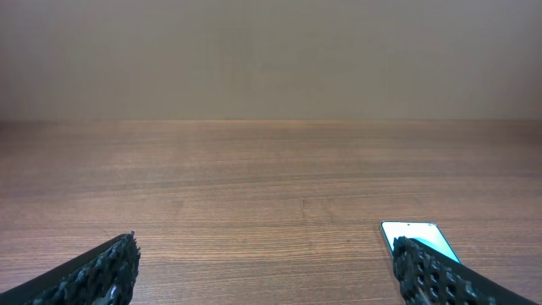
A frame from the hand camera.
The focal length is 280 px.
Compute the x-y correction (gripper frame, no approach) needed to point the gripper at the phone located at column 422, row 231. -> right: 7.2 inches, then down: 6.2 inches
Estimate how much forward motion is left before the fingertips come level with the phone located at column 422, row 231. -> 7.3 inches
